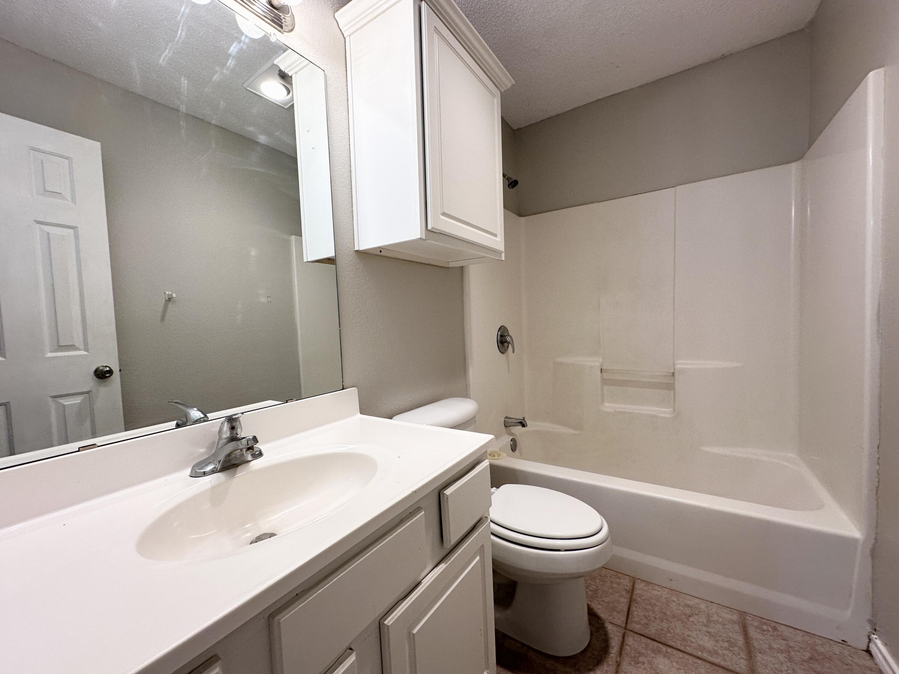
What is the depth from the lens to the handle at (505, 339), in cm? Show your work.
Edges: (500, 325), (504, 354)
Actual span across the view ≈ 18.0 cm
Span in the image = √((504 - 500)² + (354 - 325)²) = 29 px
Focal length ≈ 360 px
Distance = focal length · actual span / span in the image = 360 · 18.0 / 29 = 223.4 cm
